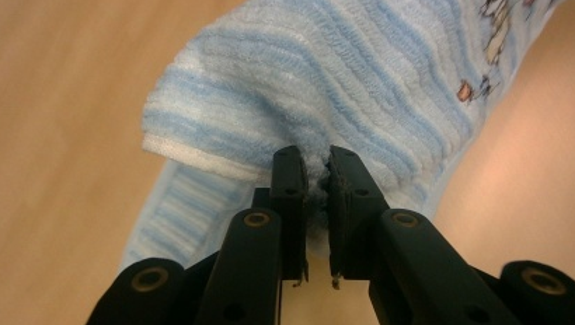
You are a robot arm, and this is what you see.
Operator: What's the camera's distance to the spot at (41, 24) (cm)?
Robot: 30.9
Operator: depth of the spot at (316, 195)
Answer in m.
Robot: 0.119
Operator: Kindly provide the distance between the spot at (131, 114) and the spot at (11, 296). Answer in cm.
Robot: 18.6
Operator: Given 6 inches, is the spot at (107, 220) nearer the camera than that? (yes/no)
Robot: No.
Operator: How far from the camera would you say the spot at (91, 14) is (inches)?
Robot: 11.8
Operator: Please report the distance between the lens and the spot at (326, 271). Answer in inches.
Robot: 8.4
